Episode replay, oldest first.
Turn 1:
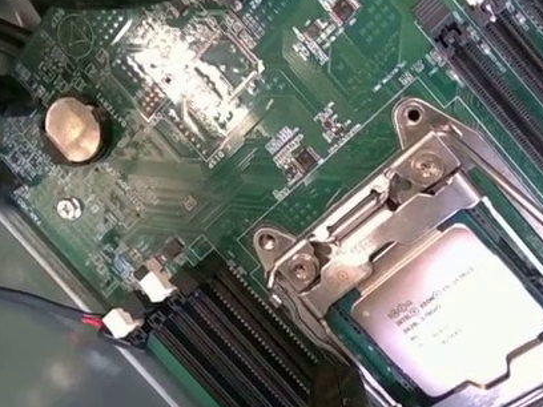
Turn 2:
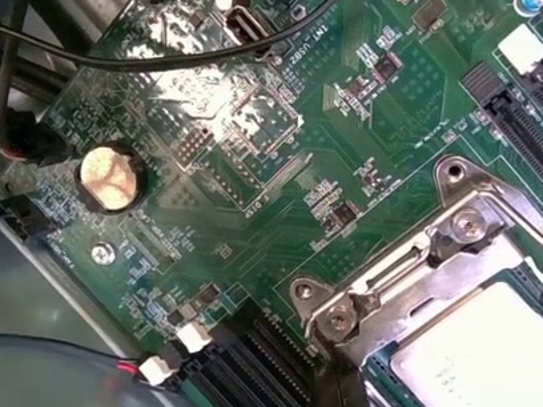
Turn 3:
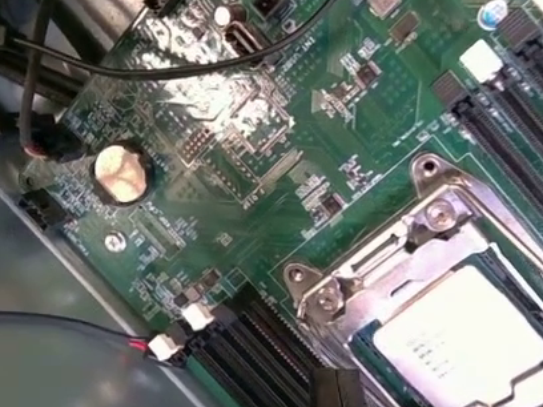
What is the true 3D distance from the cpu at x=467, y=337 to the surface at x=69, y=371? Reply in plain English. It comes to 12.9 cm.
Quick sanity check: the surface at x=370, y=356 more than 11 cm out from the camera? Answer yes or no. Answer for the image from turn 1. yes
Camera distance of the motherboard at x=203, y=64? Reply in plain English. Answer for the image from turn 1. About 15.6 cm.
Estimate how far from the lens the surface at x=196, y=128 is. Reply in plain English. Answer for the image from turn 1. 16.2 cm or so.
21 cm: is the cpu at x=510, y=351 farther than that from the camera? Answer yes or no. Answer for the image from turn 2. no
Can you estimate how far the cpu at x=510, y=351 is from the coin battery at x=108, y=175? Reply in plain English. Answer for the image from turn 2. The distance is about 13.0 cm.
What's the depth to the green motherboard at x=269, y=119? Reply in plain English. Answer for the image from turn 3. About 16.9 cm from the camera.
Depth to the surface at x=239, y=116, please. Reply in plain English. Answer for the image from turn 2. Roughly 15.5 cm.
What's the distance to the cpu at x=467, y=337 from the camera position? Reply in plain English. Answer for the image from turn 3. I'd say 15.8 cm.
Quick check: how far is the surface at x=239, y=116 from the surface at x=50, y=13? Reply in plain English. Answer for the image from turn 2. Roughly 8.0 cm in a straight line.
